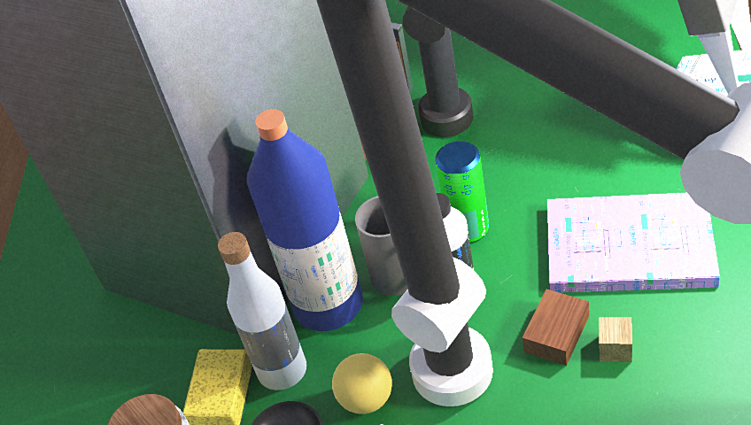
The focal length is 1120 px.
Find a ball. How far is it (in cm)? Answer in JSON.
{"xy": [361, 383], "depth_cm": 121.2}
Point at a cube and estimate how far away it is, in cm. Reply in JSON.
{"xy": [615, 339], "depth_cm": 122.7}
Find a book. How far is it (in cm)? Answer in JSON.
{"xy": [630, 243], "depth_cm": 133.2}
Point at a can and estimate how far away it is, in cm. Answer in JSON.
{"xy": [464, 184], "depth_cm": 131.6}
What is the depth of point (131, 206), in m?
1.242
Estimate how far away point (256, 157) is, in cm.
117.3
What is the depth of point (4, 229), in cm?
273.1
